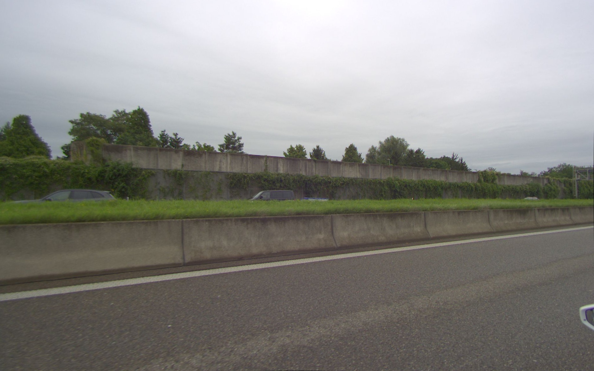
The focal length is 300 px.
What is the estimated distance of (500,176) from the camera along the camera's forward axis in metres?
67.6

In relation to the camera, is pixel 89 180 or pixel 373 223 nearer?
pixel 373 223

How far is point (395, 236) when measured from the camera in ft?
27.7

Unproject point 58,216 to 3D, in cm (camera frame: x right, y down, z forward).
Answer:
(-398, 45, 504)

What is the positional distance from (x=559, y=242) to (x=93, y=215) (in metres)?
11.6

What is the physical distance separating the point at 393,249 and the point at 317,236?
1837 mm

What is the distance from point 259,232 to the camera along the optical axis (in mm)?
6569

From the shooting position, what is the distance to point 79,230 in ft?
16.5

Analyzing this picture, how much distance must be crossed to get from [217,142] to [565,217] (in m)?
47.7

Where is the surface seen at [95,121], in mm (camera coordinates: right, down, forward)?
(-27718, -8588, 41392)

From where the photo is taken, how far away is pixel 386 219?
8481 mm

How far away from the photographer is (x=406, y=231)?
871cm

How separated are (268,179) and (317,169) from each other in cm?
822

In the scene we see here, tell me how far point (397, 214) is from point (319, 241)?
2.88 meters

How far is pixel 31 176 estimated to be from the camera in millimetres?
26362

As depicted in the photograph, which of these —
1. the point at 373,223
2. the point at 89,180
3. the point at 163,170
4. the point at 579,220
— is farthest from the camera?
the point at 163,170

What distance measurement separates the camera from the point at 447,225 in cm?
985

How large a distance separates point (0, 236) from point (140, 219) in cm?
185

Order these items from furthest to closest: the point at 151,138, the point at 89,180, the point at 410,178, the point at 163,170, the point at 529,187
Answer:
the point at 529,187, the point at 410,178, the point at 151,138, the point at 163,170, the point at 89,180

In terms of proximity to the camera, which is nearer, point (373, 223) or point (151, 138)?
point (373, 223)

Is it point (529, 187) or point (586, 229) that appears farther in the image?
point (529, 187)

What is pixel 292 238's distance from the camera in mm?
6836

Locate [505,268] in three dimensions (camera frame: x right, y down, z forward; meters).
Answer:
(3.93, 1.49, 5.81)
